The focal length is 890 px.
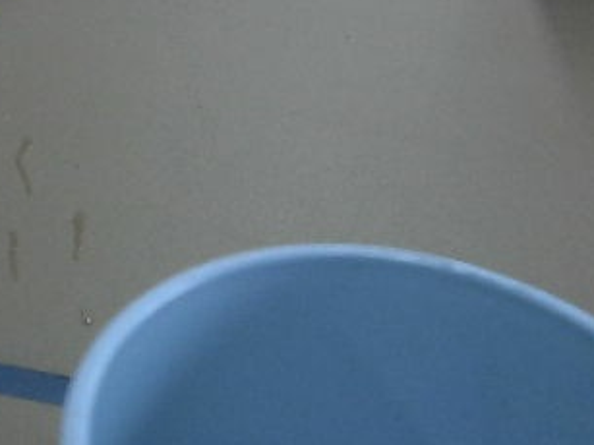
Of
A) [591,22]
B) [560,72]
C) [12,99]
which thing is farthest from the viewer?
[591,22]

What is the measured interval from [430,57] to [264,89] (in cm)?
11.0

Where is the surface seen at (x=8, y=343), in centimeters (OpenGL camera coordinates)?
(-9.5, -4.0, -29.2)

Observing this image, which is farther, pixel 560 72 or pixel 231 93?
pixel 560 72

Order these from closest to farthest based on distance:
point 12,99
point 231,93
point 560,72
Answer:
point 12,99 < point 231,93 < point 560,72

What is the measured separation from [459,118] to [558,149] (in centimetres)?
5.0

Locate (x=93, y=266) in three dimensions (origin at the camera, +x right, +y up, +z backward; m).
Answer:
(-0.075, -0.016, -0.328)

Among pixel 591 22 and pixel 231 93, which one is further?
pixel 591 22

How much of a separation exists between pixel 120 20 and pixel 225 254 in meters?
0.205

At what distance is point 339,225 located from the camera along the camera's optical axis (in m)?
0.370

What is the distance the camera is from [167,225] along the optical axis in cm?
35.3

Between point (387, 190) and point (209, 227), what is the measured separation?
0.281 ft

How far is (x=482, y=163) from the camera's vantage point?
0.424 metres

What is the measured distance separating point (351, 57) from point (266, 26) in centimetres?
5.5

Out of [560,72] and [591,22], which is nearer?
[560,72]

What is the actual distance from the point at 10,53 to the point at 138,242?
16.3 cm

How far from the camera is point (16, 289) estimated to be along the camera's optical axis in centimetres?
31.3

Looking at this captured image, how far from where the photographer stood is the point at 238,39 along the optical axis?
1.613 feet

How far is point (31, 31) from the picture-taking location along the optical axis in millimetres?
465

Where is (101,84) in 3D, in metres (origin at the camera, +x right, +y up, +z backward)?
(-0.096, 0.068, -0.434)

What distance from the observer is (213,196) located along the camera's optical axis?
1.224 ft

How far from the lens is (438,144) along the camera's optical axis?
433mm

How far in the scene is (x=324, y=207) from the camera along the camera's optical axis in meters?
0.378
